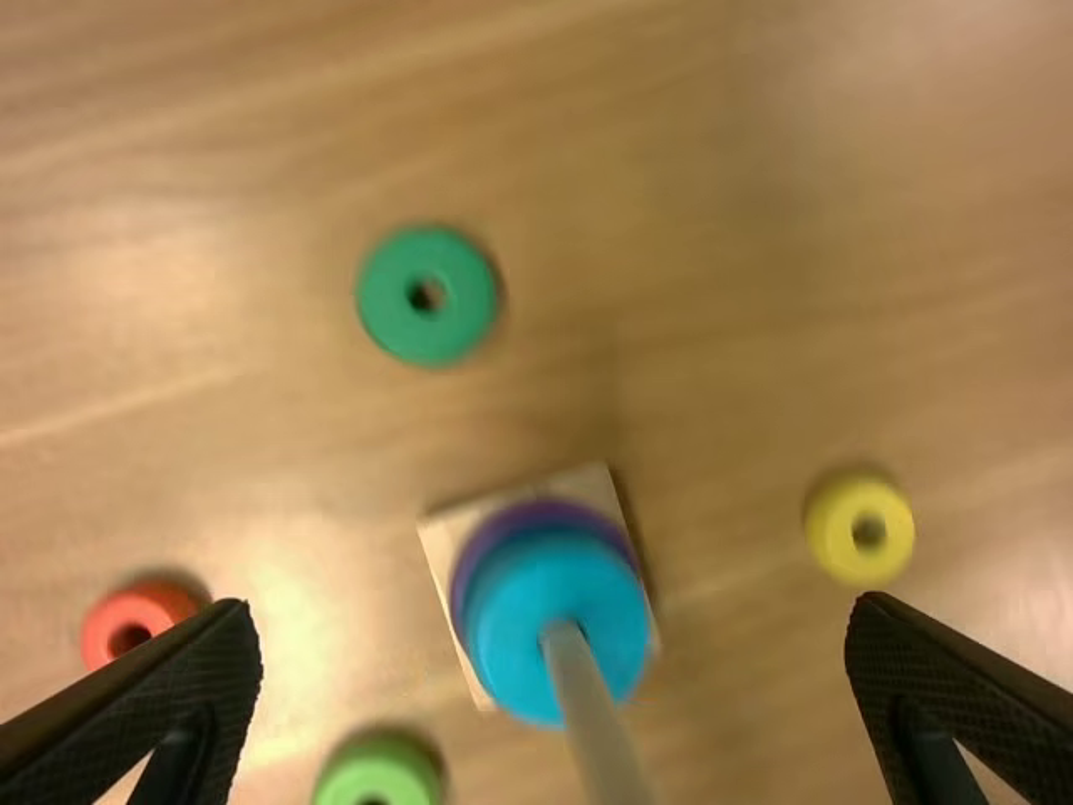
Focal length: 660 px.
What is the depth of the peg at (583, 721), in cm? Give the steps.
Physical size ≈ 1.3 cm
Edge pixels: (567, 729), (615, 709)
Apparent size = √((615 − 567)² + (729 − 709)²) = 52 px
Distance = focal length × physical size ÷ apparent size = 660 × 1.3 ÷ 52 = 16.5 cm
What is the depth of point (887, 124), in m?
0.315
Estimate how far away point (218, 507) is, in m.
0.280
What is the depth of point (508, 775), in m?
0.295
